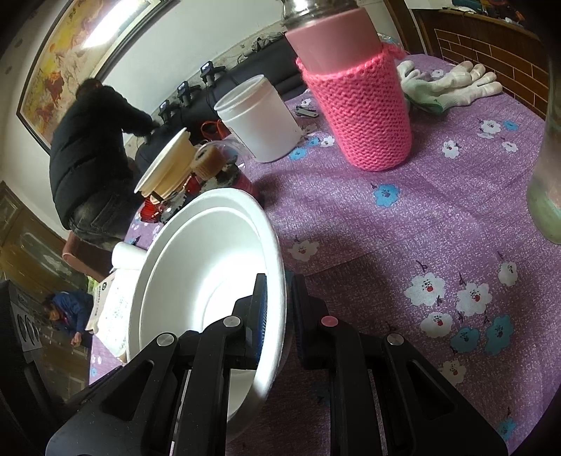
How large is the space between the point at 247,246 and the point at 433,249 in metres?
0.130

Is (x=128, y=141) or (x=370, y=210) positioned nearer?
(x=370, y=210)

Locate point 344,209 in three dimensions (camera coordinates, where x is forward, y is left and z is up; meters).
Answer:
(0.181, -0.058, 0.017)

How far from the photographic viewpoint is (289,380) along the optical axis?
124 millimetres

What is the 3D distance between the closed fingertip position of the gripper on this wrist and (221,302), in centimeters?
5.1

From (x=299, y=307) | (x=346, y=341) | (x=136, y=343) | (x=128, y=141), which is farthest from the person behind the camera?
(x=128, y=141)

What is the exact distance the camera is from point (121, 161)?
0.597 metres

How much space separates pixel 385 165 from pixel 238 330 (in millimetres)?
177

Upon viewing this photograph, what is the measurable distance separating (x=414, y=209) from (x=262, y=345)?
14.5cm

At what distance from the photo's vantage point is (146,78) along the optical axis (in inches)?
38.95

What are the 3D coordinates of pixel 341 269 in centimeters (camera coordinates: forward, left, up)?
(15.2, -4.7, -3.0)

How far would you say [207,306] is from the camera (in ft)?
0.518

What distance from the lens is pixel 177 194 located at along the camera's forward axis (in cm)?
26.9

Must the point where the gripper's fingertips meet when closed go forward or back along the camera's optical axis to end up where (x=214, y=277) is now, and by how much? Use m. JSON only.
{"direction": "forward", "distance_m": 0.032}

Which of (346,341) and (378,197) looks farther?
(378,197)

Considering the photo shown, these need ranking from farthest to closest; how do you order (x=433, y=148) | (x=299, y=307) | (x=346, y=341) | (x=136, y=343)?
(x=433, y=148) > (x=136, y=343) > (x=299, y=307) > (x=346, y=341)

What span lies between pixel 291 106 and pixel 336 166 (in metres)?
0.224

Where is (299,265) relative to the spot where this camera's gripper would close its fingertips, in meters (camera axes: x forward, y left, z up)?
(0.045, -0.017, 0.007)

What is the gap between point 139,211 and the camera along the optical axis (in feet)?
1.810

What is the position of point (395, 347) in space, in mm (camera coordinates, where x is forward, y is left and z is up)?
(61, -43, -43)

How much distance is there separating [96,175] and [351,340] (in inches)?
31.67

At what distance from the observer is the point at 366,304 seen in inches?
5.07

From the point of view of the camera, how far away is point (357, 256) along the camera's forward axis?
151 mm

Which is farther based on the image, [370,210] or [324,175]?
[324,175]

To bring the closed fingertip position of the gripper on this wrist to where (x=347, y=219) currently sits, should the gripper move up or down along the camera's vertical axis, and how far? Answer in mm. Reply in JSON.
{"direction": "up", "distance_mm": 45}

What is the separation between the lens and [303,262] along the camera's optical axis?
0.173 m

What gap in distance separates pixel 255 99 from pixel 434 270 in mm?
247
